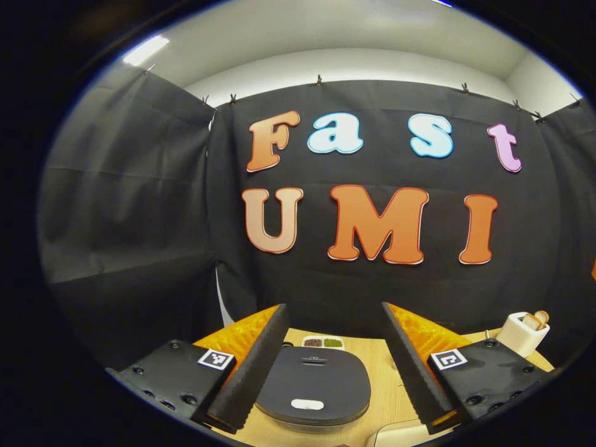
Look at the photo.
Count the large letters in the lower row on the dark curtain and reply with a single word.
Three
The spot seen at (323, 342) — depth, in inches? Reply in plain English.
It's 25.5 in away.
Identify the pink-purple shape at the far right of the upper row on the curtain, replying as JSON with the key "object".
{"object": "letter t"}
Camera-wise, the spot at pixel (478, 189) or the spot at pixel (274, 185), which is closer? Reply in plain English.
I'd say the spot at pixel (478, 189).
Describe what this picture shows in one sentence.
A fisheye view from a gripper with two orange-and-black fingers shows a wooden table with a dark rounded appliance and a white container, in front of a black curtain with colourful letters.
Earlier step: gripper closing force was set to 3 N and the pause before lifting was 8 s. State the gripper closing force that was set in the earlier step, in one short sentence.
The gripper closing force was set to 3 N.
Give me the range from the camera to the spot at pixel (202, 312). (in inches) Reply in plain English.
Somewhere near 35.8 in.
